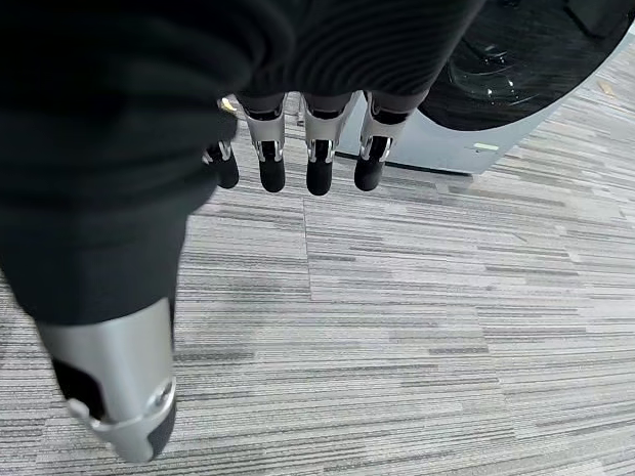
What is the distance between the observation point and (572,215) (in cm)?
121.2

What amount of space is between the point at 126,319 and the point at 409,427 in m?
0.726

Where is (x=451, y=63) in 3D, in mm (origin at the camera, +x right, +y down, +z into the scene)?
(278, -363, 711)

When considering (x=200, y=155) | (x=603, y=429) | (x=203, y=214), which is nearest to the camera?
(x=200, y=155)

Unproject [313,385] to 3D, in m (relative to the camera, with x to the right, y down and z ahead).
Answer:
(-0.007, 0.289, 0.620)

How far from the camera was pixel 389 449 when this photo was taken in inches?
24.10

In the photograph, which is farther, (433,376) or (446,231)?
(446,231)

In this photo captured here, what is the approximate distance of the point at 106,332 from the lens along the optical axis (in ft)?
0.192

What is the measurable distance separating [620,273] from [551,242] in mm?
292

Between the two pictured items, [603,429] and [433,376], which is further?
[603,429]

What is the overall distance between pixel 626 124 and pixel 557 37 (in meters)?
1.664

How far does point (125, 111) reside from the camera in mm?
50

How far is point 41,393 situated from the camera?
464 millimetres

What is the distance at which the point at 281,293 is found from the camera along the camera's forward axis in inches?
27.07

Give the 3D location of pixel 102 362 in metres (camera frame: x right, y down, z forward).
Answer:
(-0.042, 0.024, 0.060)

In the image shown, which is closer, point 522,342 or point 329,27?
point 329,27

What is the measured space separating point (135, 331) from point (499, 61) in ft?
2.840

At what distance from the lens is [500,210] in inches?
42.81

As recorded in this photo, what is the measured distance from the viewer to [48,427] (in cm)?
44.8

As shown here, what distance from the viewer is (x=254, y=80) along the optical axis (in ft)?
0.289

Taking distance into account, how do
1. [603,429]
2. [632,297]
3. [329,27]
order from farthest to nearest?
[632,297]
[603,429]
[329,27]

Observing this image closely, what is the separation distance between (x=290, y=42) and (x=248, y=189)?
2.394ft

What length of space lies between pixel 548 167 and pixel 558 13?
2.733 feet
